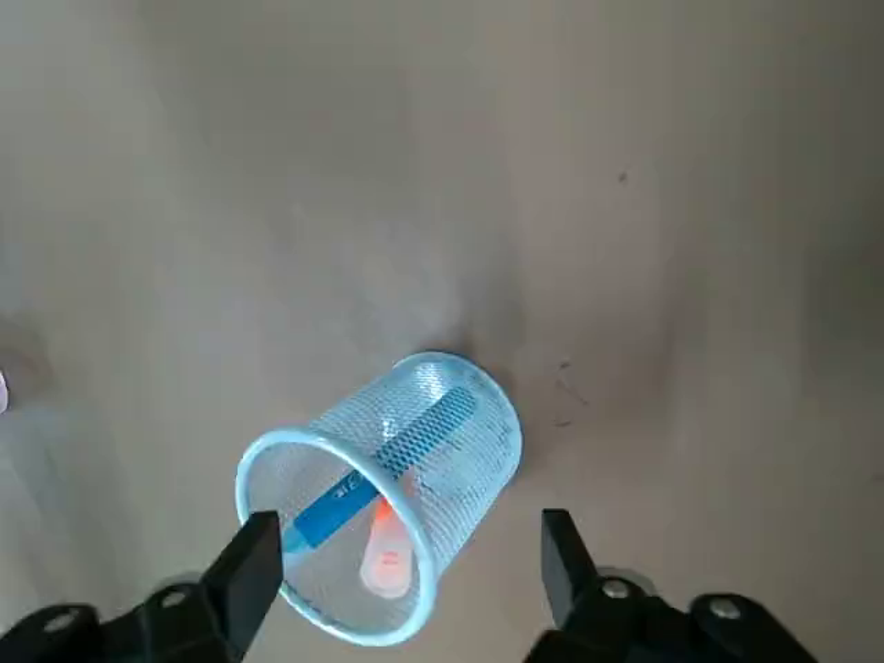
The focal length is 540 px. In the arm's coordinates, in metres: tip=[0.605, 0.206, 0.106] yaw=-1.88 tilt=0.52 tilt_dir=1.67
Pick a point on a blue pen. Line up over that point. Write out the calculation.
Blue pen: at (392, 463)
Where the gripper would land: (534, 386)
Error right in the picture ≈ -0.024 m
Error up in the picture ≈ -0.001 m
Picture right, in the arm's axes = (cos(yaw), sin(yaw)) = (cos(-1.88), sin(-1.88)) = (-0.304, -0.953)
Picture up, in the arm's axes = (-sin(yaw), cos(yaw)) = (0.953, -0.304)
Move = error right · picture right + error up · picture up = -0.024 · (-0.304, -0.953) + (-0.001) · (0.953, -0.304) = (0.006, 0.023) m
Target = tip + move = (0.605, 0.206) + (0.006, 0.023) = (0.611, 0.229) m
Length of the move = √(0.006² + 0.023²) = 0.024 m
Lined up before moving (within 0.02 m)? 0.024 ≥ 0.02, so no
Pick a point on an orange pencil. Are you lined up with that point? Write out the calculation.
Orange pencil: at (387, 540)
Where the gripper would land: (534, 386)
Error right in the picture ≈ -0.046 m
Error up in the picture ≈ -0.061 m
Picture right, in the arm's axes = (cos(yaw), sin(yaw)) = (cos(-1.88), sin(-1.88)) = (-0.304, -0.953)
Picture up, in the arm's axes = (-sin(yaw), cos(yaw)) = (0.953, -0.304)
Move = error right · picture right + error up · picture up = -0.046 · (-0.304, -0.953) + (-0.061) · (0.953, -0.304) = (-0.044, 0.062) m
Target = tip + move = (0.605, 0.206) + (-0.044, 0.062) = (0.561, 0.268) m
Length of the move = √((-0.044)² + 0.062²) = 0.076 m
Lined up (within 0.02 m)? 0.076 ≥ 0.02, so no
